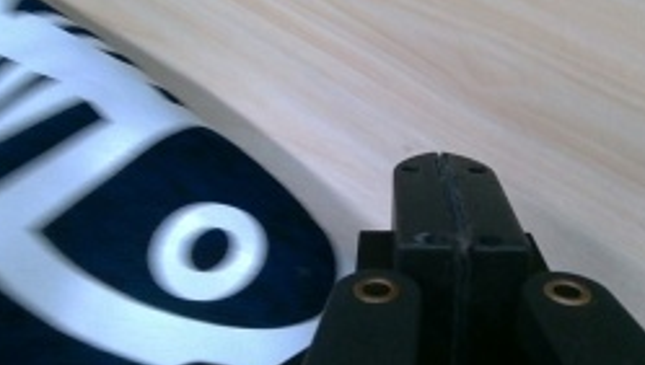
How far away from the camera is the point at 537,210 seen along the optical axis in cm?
13.7

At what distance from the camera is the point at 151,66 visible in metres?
0.181

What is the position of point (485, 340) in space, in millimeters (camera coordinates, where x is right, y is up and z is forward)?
(23, -22, 79)

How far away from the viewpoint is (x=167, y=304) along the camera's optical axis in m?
0.126

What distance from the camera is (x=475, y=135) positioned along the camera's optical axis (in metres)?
0.148

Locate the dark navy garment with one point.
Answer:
(29, 275)

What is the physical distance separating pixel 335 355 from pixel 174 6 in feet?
0.510

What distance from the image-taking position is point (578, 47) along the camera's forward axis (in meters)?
0.153

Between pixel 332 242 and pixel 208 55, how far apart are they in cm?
7.8

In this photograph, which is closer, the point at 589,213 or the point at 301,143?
the point at 589,213

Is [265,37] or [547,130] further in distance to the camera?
[265,37]

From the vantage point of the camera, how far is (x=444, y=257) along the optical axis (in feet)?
0.255

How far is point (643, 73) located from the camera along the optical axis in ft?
0.480

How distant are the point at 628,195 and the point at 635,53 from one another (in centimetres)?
4.5

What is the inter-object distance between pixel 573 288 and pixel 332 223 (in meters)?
0.076

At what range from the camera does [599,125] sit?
0.143 m

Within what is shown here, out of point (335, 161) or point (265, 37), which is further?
point (265, 37)

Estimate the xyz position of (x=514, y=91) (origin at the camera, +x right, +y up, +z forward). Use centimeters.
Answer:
(5.4, 2.5, 15.2)
